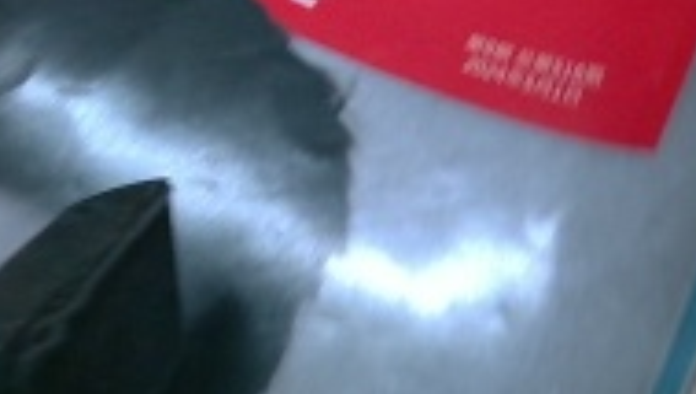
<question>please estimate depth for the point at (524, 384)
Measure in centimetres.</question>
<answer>Maybe 10.4 centimetres.</answer>
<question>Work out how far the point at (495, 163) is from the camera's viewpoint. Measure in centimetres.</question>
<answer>Somewhere near 11.7 centimetres.</answer>
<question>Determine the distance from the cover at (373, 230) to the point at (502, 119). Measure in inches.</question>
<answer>Straight line: 1.0 inches.</answer>
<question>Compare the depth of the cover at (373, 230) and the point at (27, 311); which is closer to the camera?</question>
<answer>Pretty sure it's the point at (27, 311).</answer>
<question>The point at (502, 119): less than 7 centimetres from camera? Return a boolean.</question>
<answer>False</answer>
